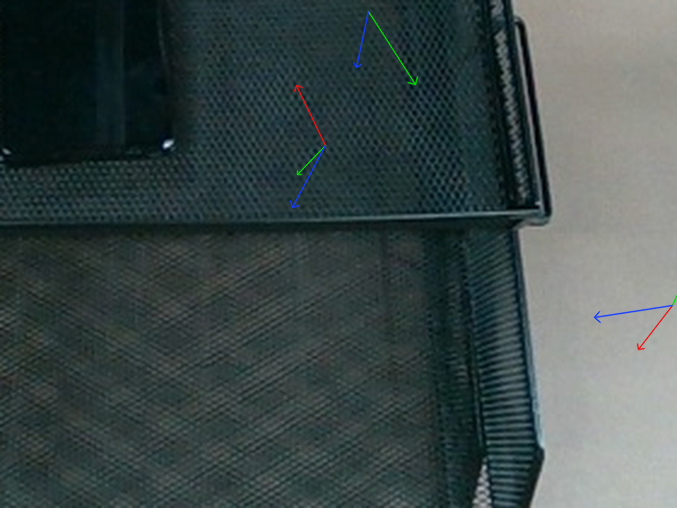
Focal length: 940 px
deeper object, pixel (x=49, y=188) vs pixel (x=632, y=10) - pixel (x=632, y=10)
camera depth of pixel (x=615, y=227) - 53 cm
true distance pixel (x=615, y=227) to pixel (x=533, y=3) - 14 cm
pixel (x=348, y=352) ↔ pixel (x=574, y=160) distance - 17 cm
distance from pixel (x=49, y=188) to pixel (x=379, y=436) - 22 cm
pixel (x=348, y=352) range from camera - 50 cm
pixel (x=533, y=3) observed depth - 55 cm
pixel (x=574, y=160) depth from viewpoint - 53 cm
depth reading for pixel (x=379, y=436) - 49 cm
